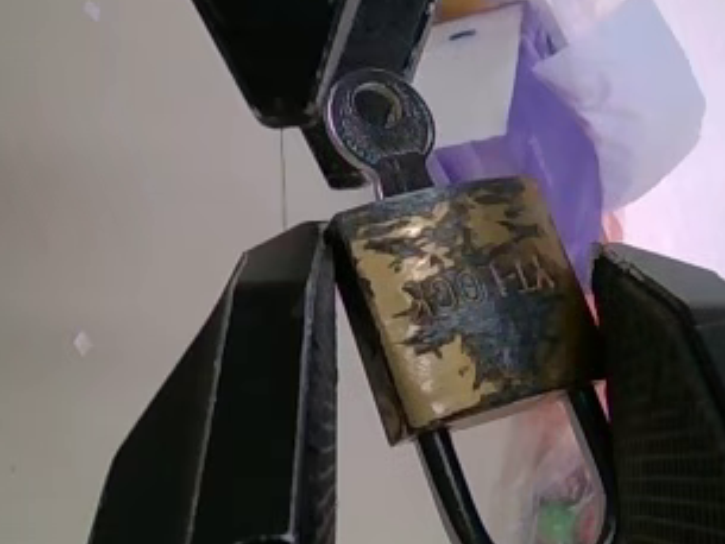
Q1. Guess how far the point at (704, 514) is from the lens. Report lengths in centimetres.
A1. About 7.1cm from the camera.

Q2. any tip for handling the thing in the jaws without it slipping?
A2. grip firmly by its flat sides

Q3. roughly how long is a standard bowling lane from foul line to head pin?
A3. It's about 18.3 metres, or 60 feet.

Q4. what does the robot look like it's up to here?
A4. It seems to be holding a padlock with a key in it, maybe to lock or unlock it.

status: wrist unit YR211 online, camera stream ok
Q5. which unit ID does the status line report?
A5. YR211

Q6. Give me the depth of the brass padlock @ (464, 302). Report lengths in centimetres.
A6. Roughly 9.7cm.

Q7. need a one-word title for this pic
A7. Security

